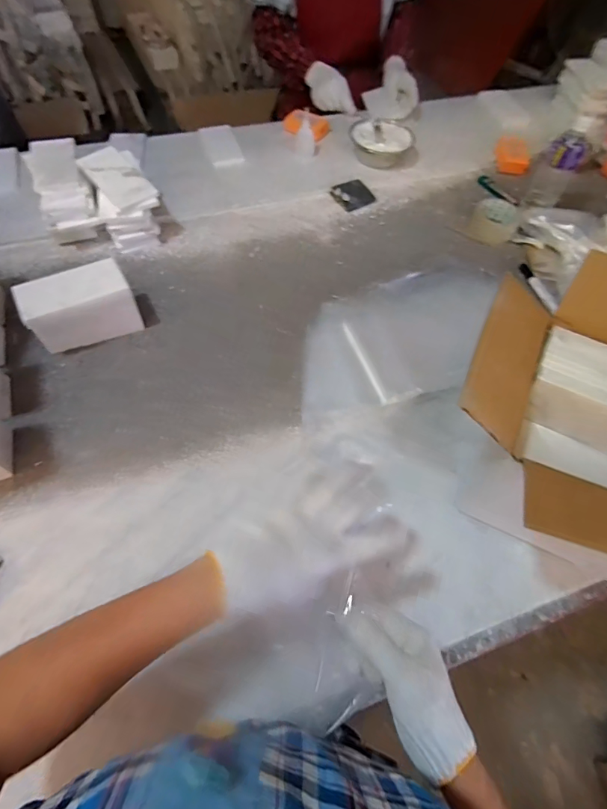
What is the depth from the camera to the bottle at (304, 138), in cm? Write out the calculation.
Edges: (304, 111), (304, 160)
Real span across the view ≈ 10.9 cm
Span in pixels = 160 − 111 = 49 px
Focal length ≈ 430 px
Distance from the camera = focal length × real span ÷ span in pixels = 430 × 10.9 ÷ 49 = 95.7 cm
